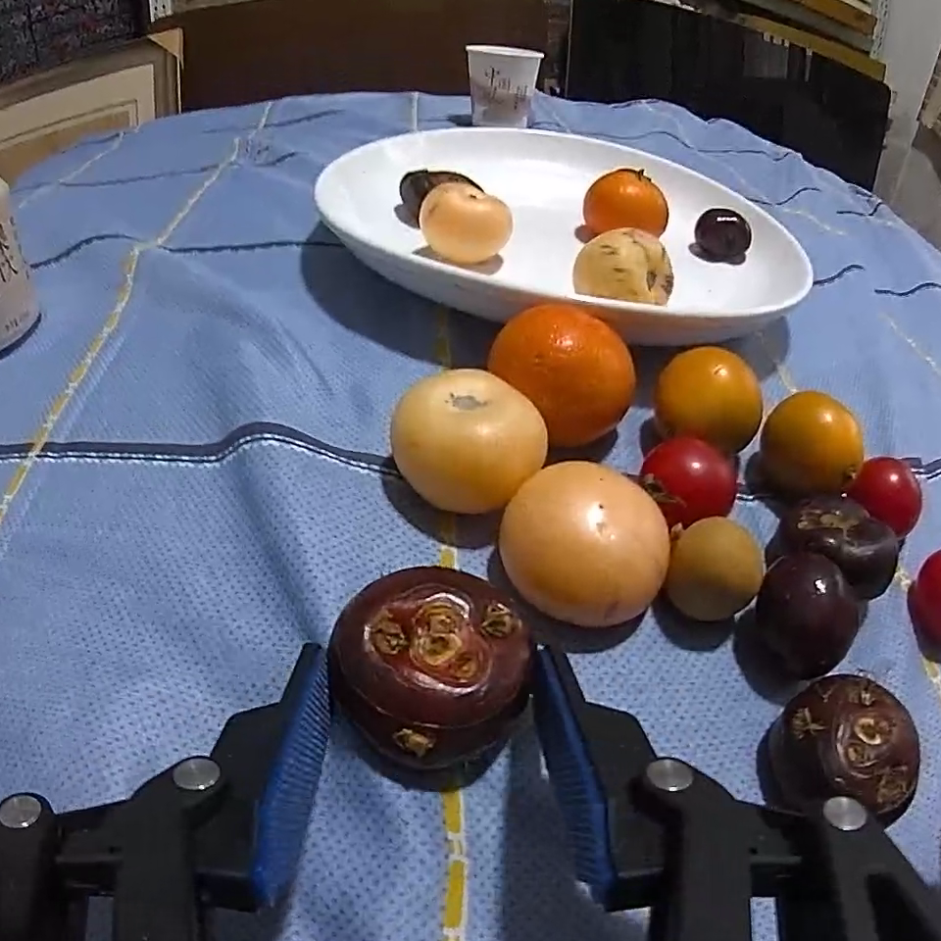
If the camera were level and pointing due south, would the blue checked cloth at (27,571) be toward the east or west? east
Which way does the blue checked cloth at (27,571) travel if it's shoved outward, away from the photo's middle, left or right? left
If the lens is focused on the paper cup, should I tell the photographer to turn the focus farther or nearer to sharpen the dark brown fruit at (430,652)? nearer
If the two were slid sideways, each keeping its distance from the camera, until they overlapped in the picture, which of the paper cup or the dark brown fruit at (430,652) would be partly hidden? the paper cup
